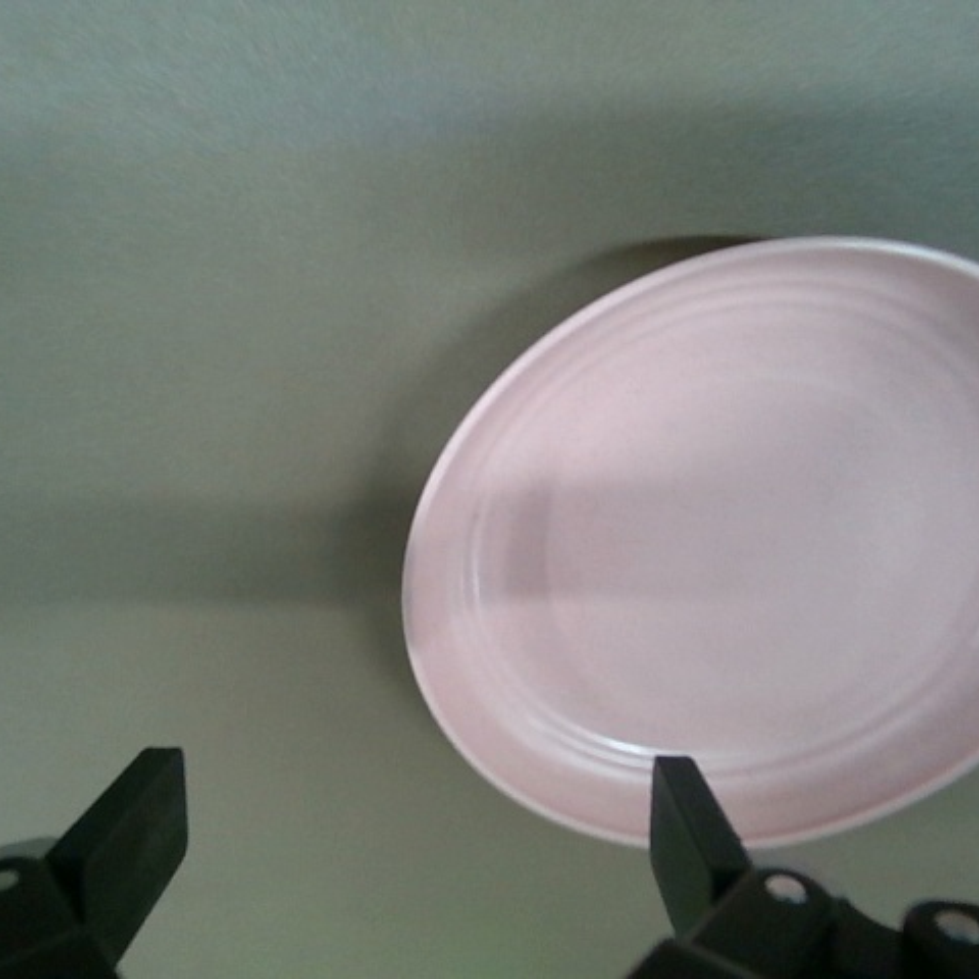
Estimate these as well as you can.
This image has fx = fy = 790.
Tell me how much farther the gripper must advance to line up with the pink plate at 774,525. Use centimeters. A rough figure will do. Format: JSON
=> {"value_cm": 7}
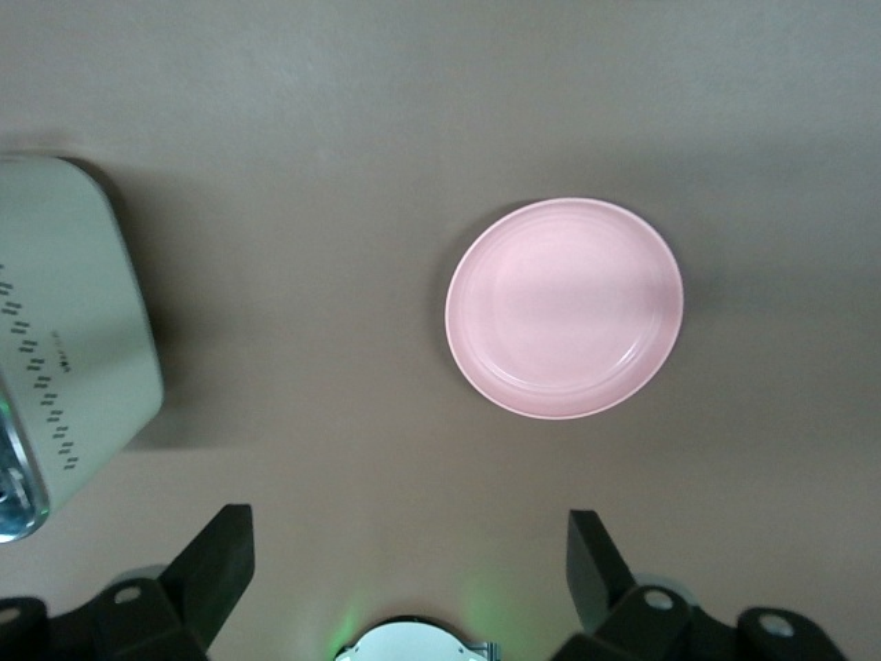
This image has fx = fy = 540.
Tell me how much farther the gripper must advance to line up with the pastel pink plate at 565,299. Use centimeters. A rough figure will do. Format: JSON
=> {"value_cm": 31}
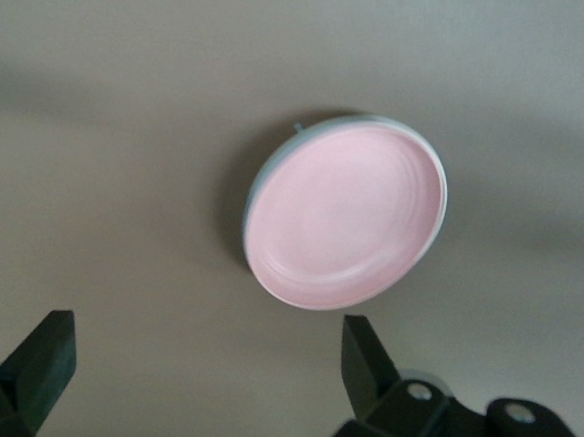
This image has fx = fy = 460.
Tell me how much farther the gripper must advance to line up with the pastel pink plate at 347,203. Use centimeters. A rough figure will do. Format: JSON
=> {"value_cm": 27}
